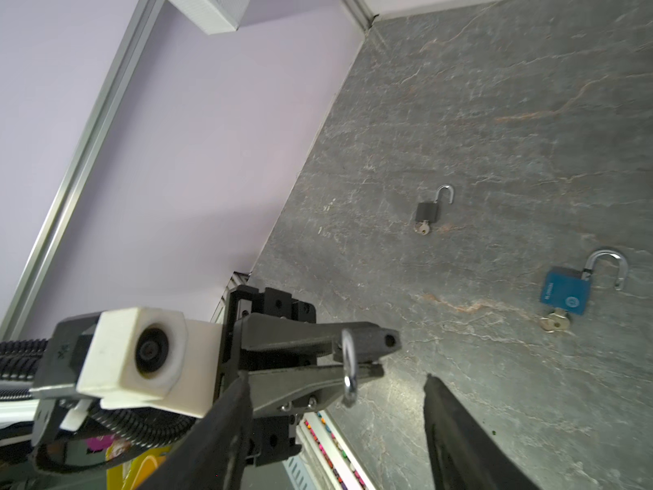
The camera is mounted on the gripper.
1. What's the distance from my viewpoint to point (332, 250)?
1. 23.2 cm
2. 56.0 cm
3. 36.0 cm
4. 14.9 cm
2. 56.0 cm
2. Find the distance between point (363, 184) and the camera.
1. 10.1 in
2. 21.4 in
2. 21.4 in
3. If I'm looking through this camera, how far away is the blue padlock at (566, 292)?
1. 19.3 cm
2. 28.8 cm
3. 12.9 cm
2. 28.8 cm
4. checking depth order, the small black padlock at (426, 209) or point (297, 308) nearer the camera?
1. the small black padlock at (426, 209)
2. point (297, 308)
2. point (297, 308)
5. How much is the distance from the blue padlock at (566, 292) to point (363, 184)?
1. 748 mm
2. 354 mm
2. 354 mm
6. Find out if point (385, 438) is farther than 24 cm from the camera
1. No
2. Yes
2. Yes
